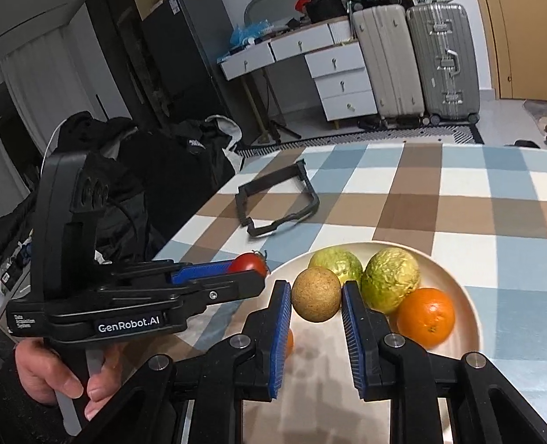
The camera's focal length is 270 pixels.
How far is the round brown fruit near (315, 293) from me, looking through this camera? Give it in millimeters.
108 mm
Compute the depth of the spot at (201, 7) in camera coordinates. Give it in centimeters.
155.4 cm
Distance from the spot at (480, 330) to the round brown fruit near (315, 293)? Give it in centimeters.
12.0 cm
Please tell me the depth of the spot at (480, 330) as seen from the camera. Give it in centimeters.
12.5 cm
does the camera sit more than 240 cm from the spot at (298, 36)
nope
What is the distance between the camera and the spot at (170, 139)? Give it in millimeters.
805 mm
